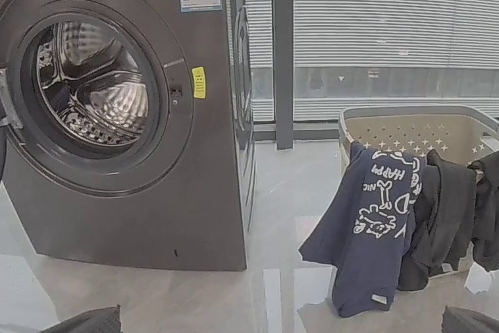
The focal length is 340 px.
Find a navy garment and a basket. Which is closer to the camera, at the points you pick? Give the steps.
Navy garment: pixel (361, 236), depth: about 59.5 cm
Basket: pixel (463, 134), depth: about 82.1 cm
Depths: 59.5 < 82.1
Closer: navy garment
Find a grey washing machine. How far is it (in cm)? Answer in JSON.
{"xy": [98, 64], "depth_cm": 86.9}
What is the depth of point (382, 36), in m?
1.323
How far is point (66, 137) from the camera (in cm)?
69.4
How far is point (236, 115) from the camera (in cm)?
62.4
